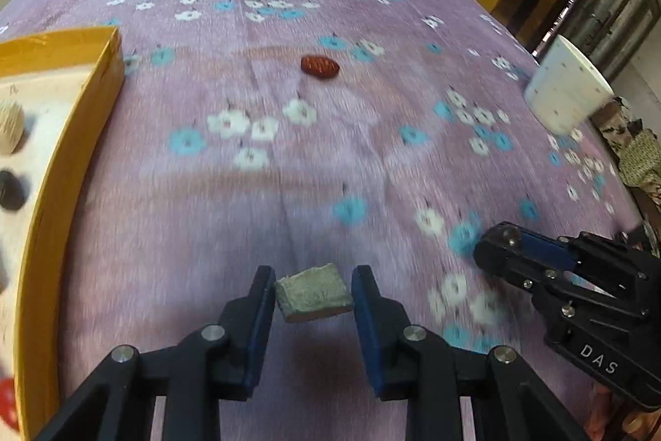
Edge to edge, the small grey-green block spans 0.025 meters.
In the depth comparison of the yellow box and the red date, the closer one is the yellow box.
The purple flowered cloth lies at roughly 0.161 meters from the camera.
